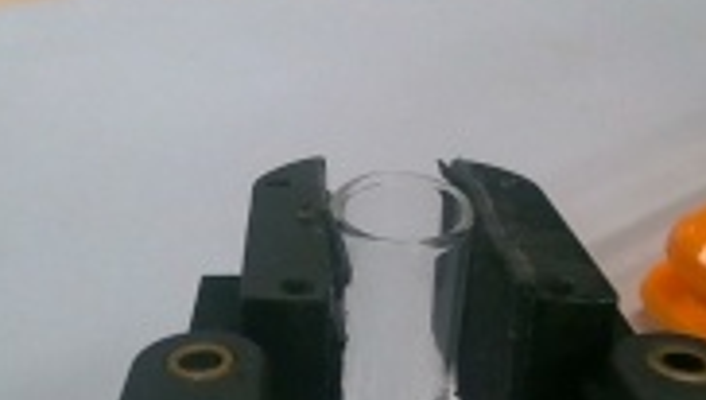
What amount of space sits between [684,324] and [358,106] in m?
0.17

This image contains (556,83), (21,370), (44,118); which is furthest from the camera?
(556,83)

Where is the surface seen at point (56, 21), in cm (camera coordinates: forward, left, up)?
(38.6, 13.9, 8.3)

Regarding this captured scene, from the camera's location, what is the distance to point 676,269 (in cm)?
28.2

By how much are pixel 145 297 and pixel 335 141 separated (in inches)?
4.75

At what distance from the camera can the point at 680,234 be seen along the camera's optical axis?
28.1 cm

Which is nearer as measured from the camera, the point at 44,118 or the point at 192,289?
the point at 192,289

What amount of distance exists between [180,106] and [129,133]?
0.03 m

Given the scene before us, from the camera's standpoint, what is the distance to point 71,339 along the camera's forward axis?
0.831 feet

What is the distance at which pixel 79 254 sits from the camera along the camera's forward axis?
280 millimetres

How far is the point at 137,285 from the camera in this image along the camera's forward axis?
27.6 centimetres

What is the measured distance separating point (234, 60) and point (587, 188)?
0.555 ft

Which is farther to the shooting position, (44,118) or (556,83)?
(556,83)

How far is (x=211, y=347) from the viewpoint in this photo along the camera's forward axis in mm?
73

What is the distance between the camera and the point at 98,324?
0.853 ft

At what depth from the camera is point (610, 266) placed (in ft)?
1.10

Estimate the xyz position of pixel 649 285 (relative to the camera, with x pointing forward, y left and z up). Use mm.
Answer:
(298, -103, -30)
